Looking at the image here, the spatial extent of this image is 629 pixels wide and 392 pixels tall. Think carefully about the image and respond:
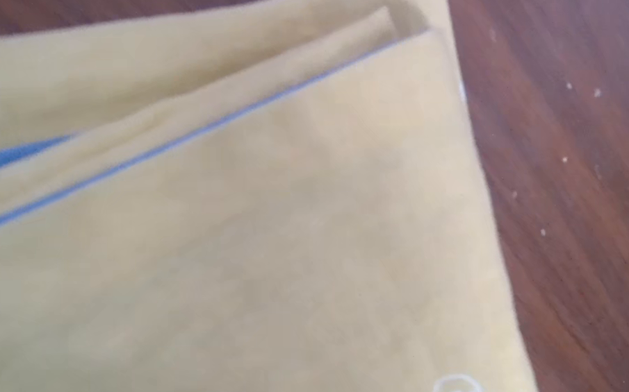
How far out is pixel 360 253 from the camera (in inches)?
3.70

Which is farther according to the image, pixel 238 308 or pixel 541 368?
pixel 541 368

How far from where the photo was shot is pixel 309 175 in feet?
0.304

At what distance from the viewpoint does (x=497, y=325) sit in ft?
0.346

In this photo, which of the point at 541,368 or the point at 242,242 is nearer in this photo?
the point at 242,242

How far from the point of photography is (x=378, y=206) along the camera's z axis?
0.098 meters

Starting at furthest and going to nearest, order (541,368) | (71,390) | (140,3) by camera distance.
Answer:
(541,368), (140,3), (71,390)

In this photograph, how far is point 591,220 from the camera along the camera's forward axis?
14.5 cm

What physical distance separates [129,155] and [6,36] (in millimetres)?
25

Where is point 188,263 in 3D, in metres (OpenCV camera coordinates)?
(-0.022, 0.012, 0.082)

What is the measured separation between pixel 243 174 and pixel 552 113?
100mm

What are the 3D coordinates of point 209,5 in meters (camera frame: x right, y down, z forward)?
(-0.020, -0.034, 0.098)

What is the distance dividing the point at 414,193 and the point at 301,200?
0.088ft

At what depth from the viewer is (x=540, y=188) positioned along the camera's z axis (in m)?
0.135

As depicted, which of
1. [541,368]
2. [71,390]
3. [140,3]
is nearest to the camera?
[71,390]

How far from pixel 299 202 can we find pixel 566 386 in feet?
0.345

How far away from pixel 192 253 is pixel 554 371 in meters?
0.113

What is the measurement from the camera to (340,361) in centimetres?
8.8

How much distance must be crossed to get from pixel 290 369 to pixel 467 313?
0.044 meters

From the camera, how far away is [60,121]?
78mm

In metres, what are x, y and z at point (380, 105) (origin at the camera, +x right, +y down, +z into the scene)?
(0.014, -0.017, 0.102)

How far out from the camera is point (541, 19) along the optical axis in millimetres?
141

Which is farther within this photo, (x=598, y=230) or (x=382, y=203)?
(x=598, y=230)
